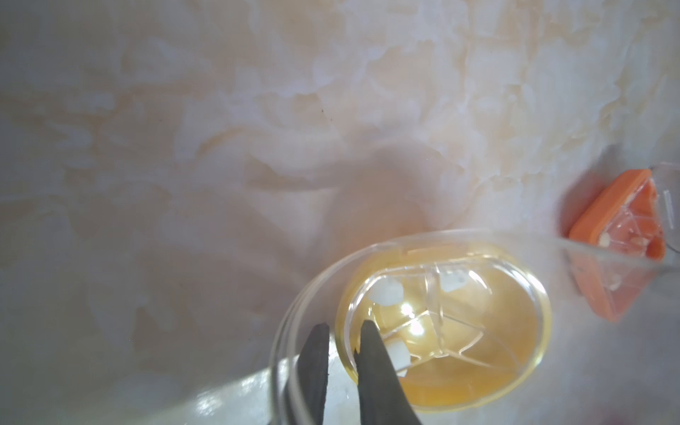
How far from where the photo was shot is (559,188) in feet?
0.444

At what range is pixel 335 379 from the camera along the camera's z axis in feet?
0.336

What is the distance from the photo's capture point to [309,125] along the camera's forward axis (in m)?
0.085

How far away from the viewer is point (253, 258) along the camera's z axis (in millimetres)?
85

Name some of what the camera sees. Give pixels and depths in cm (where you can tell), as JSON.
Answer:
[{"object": "yellow round pillbox", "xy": [460, 330]}, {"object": "orange square pillbox", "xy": [618, 235], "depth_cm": 14.2}]

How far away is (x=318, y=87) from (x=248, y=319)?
82mm

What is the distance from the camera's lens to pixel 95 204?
6.8 centimetres

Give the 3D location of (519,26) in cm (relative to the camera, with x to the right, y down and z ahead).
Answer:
(8.4, -8.0, 11.1)

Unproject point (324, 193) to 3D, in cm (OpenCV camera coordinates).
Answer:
(-0.6, -0.5, 9.0)

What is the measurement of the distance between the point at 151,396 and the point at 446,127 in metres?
0.145

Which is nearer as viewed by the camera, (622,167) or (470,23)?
(470,23)

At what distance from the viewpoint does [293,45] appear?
0.080 m

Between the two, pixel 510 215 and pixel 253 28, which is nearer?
pixel 253 28

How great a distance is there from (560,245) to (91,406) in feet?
0.731

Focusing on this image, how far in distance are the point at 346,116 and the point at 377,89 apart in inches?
0.63

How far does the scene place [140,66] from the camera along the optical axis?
68 millimetres

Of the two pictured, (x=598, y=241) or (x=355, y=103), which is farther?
(x=598, y=241)

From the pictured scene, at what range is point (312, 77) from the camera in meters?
0.084
